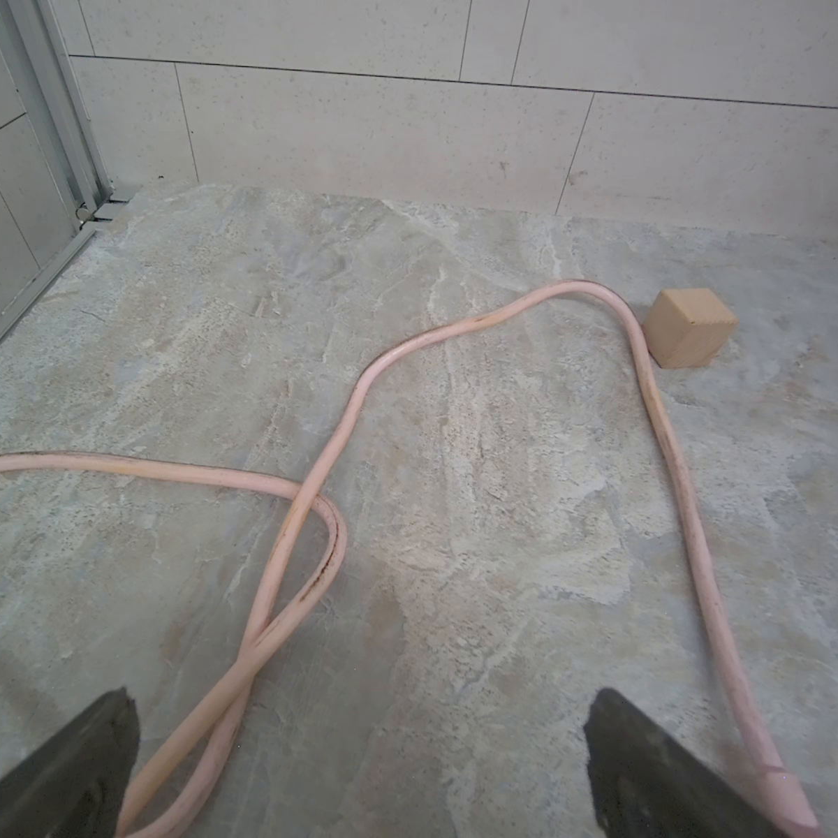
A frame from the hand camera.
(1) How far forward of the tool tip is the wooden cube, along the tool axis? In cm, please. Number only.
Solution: 17.7
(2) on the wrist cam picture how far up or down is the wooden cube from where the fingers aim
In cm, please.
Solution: up 2.8
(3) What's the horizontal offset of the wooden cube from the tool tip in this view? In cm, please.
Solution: right 17.0
